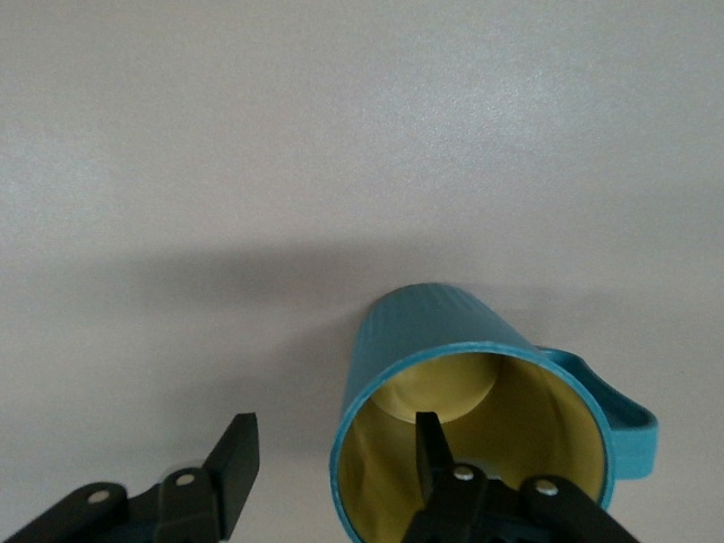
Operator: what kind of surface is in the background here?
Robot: It's a plain, smooth, light grey surface with a slight sheen.
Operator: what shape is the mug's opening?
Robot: The opening is round.
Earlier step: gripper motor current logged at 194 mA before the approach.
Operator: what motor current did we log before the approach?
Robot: The gripper motor current was logged at 194 mA.
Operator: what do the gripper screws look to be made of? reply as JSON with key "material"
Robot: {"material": "metal"}
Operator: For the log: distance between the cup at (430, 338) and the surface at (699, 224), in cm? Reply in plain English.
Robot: It comes to 15.9 centimetres.
